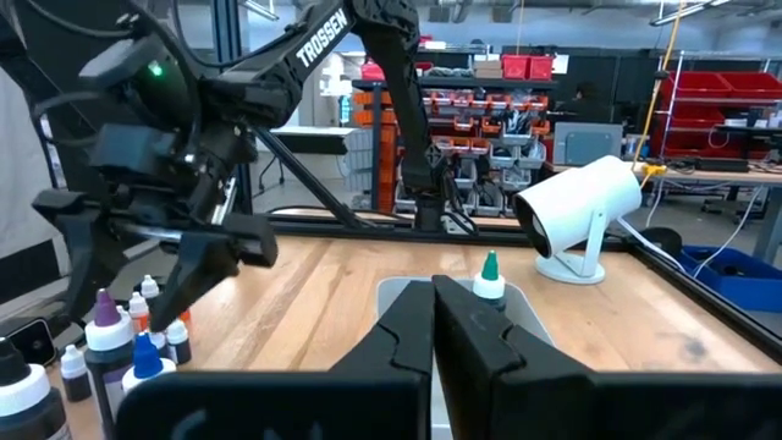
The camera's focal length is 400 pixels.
<question>Assuming the lens faces south, is the white cylinder located at 557,203 east or west of the white cap located at 71,361?</question>
<answer>west</answer>
<question>Sorting the white cap located at 71,361 and the white cylinder located at 557,203 by pixel x in descending order, which comes first, the white cap located at 71,361 or the white cylinder located at 557,203?</question>
<answer>the white cylinder</answer>
<question>Were both items moved onto the same ray from the camera without changing their distances, which would be the occluder, the white cap located at 71,361 or the white cylinder located at 557,203?</question>
<answer>the white cap</answer>
